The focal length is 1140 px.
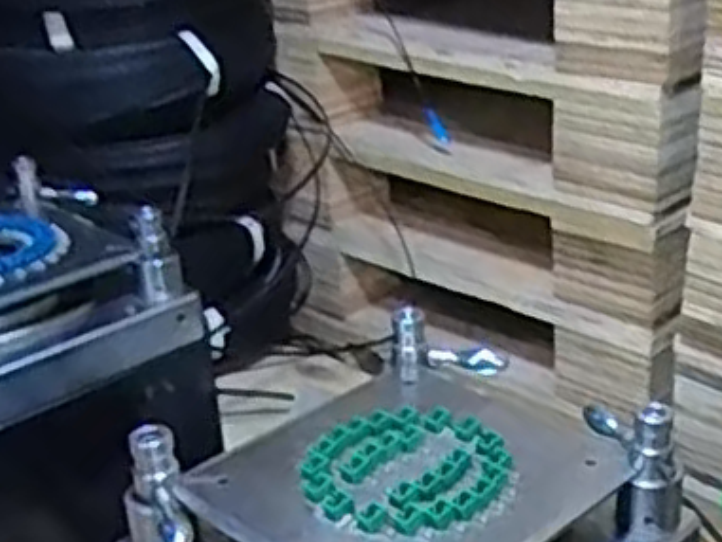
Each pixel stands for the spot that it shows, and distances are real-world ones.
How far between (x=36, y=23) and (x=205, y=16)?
0.509 ft

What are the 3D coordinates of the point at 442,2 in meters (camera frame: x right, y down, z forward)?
(0.097, -0.310, 1.333)

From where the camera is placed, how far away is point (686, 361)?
1.030 meters

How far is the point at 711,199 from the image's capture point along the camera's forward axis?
0.956 meters

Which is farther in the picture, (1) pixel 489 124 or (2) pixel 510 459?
(1) pixel 489 124

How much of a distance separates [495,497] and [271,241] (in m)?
0.763

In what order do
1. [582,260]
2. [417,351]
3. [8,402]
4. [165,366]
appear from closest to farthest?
1. [417,351]
2. [8,402]
3. [165,366]
4. [582,260]

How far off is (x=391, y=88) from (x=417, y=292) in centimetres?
25.2

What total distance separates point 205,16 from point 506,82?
298mm

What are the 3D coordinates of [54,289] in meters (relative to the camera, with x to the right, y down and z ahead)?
(-0.214, 0.014, 0.848)

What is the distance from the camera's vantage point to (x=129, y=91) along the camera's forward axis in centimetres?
115.6

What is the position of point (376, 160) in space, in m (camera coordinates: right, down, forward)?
(0.019, -0.124, 1.292)

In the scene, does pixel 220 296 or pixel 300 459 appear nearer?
pixel 300 459

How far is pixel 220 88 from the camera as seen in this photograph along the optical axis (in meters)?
1.167

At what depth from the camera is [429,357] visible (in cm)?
67.6

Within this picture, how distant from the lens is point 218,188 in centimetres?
117.8

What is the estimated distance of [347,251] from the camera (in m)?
1.414

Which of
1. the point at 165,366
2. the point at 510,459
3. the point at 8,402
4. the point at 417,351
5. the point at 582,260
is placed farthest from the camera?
the point at 582,260

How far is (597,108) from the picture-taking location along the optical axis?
3.403 ft

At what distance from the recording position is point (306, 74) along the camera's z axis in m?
1.323

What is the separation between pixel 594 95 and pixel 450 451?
55.4cm

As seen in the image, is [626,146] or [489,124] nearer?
[626,146]

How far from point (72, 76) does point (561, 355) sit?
21.98 inches
